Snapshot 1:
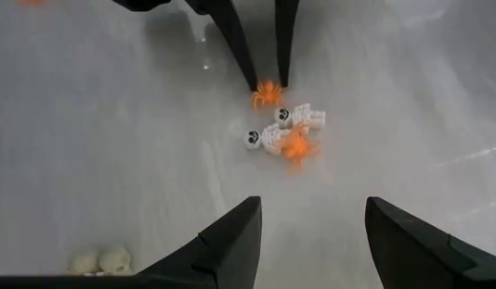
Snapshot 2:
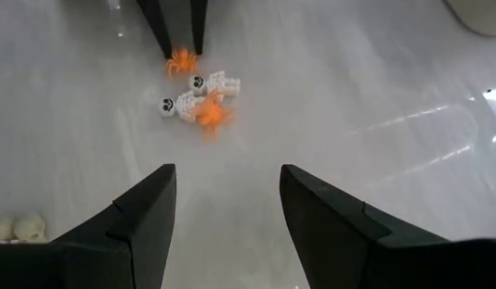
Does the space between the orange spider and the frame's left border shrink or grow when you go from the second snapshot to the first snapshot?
grow
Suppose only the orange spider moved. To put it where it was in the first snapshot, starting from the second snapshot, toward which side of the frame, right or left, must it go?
right
